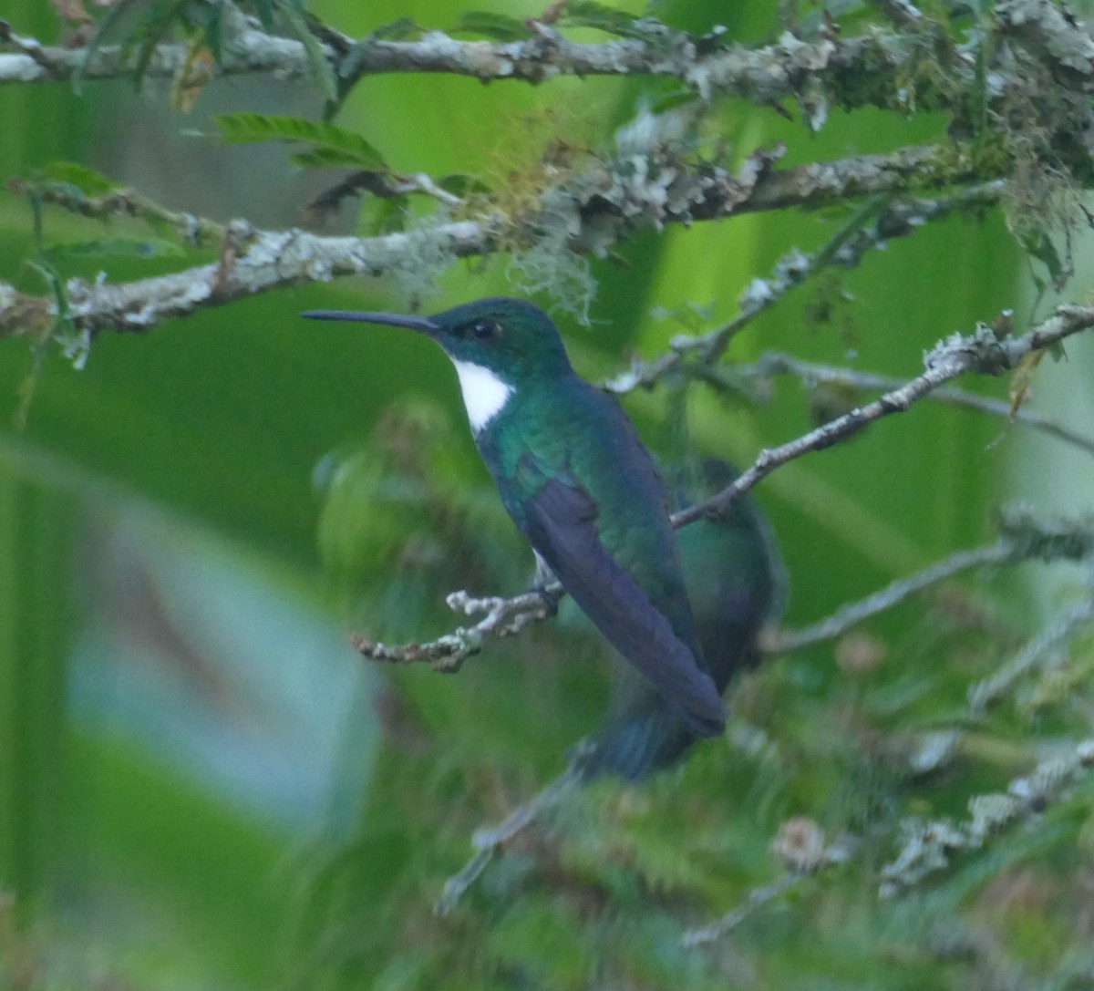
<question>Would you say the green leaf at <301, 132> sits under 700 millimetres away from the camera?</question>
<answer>yes</answer>
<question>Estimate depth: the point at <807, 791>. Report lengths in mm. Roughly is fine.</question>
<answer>444</answer>
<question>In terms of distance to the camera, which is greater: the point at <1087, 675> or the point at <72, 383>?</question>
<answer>point at <72, 383></answer>
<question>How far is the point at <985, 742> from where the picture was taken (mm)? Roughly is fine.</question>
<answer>409</answer>
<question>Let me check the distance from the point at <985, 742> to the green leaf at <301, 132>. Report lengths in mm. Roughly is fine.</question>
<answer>172</answer>
